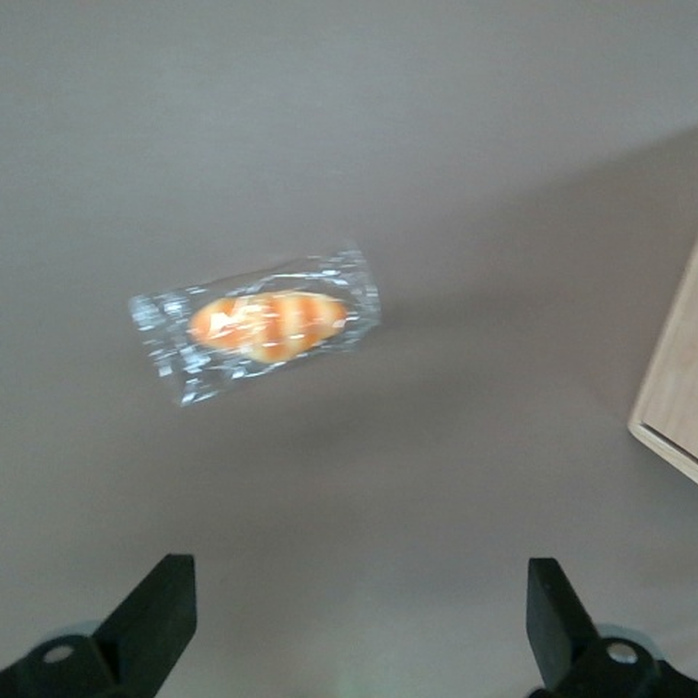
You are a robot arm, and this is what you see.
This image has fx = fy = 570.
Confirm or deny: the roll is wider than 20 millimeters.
Yes.
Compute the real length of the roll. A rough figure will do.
I'd say 127 millimeters.
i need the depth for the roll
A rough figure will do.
Depth: 452 millimeters.
